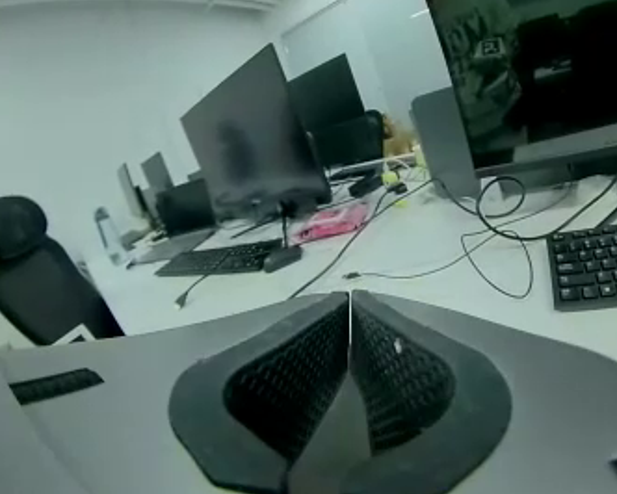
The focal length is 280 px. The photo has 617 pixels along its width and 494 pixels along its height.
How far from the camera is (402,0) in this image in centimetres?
194.7

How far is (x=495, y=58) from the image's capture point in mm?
261

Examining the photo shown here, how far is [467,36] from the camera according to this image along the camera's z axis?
26.3 cm

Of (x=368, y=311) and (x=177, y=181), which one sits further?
(x=177, y=181)

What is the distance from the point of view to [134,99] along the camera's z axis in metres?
2.33

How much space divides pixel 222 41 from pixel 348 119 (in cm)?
305.6

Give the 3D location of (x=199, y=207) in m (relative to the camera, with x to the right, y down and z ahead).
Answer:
(-0.470, -0.155, 1.194)

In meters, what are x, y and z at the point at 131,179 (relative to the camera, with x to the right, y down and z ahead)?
(-1.066, -0.343, 1.540)

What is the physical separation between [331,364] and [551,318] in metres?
0.28

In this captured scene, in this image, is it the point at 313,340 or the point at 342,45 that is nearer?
the point at 313,340

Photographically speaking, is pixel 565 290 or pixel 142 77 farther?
pixel 142 77

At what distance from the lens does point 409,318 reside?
0.09 meters

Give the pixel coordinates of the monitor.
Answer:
[606, 28]

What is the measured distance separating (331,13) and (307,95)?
8.488 feet

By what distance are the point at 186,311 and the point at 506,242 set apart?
611mm

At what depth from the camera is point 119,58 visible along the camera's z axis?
2.15 meters

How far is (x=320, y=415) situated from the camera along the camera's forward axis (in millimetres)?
107

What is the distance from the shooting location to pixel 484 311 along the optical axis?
11.82 inches
